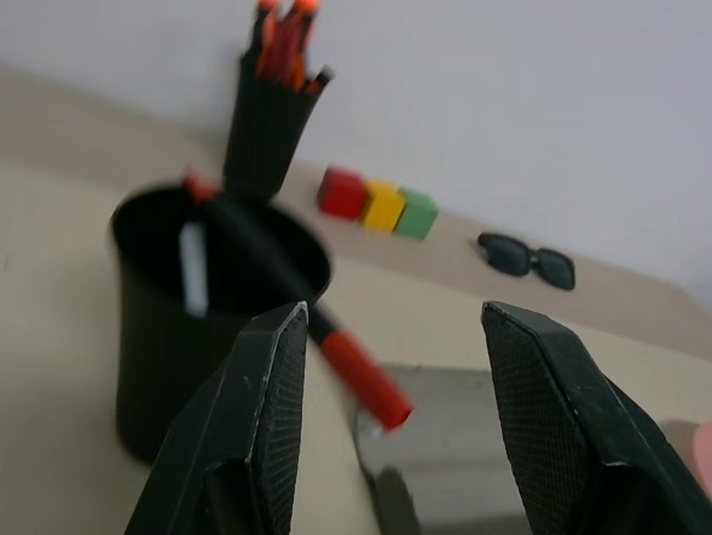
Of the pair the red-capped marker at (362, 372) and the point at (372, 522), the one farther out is the point at (372, 522).
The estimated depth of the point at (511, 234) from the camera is 67.3cm.
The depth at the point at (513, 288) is 52.8cm.
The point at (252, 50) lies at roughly 39.9cm from the camera.
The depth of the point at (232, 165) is 45.5cm.
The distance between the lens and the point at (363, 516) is 23.4cm.
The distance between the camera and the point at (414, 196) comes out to 52.4cm.
